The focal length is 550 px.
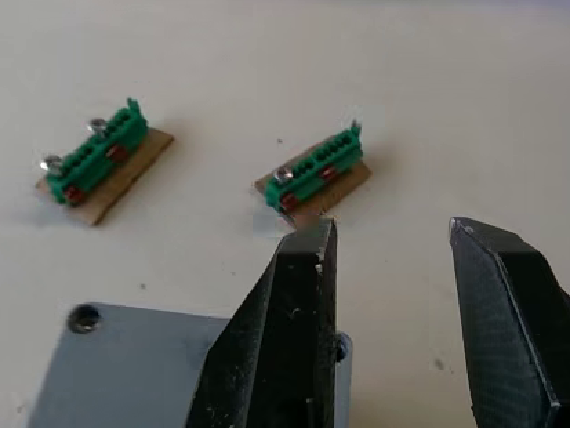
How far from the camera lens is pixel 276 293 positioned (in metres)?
0.07

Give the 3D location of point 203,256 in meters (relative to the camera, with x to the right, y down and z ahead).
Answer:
(-0.030, 0.016, 0.211)

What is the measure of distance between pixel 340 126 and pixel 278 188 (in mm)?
54

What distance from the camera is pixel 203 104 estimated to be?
249 millimetres

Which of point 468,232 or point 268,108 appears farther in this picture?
point 268,108

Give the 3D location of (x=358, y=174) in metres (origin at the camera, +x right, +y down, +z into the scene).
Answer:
(0.031, -0.017, 0.229)

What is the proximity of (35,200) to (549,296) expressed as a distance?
203 millimetres

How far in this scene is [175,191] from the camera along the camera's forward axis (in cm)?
22.6

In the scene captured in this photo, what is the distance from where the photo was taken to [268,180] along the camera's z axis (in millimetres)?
211

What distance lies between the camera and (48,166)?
206 mm

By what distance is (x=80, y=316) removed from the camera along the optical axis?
142mm

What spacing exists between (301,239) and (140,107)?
184 millimetres

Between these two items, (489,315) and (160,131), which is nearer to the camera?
(489,315)

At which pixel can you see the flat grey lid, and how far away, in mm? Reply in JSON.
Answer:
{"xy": [106, 416], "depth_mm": 129}

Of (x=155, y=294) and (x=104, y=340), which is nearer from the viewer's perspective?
(x=104, y=340)

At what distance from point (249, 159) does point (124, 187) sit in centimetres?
5.1

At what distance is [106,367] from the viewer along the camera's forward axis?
0.441 ft

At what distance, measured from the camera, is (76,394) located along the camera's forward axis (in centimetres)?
13.1
